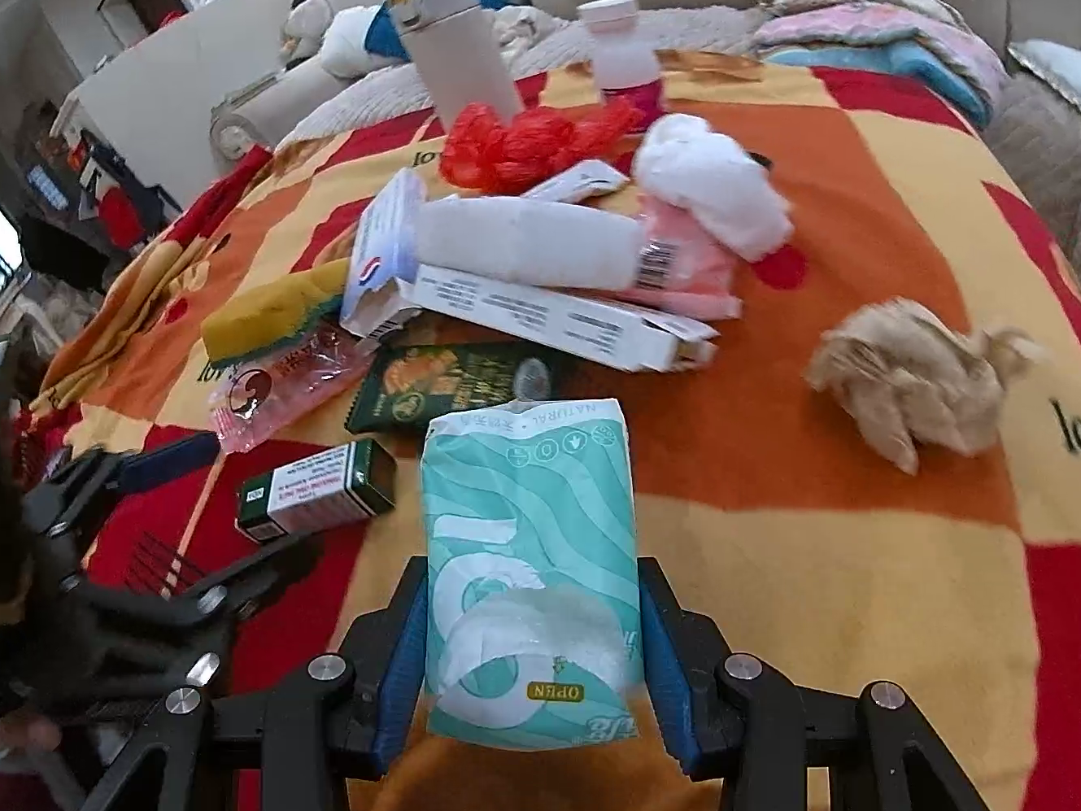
A gripper closing on the teal tissue pack at pixel <529, 517> needs an opening of about 4.6 cm.
The true width of the long white box at pixel <561, 322> is 2.0 cm.
Comparing the tall white flask at pixel <456, 61> and the long white box at pixel <561, 322>, the more distant object is the tall white flask.
The z-distance from the camera to the small bottle at pixel <621, 45> is 25.2 cm.
Depth-wise, of the red plastic bag at pixel <520, 141> and the teal tissue pack at pixel <529, 517>, the nearer is the teal tissue pack.
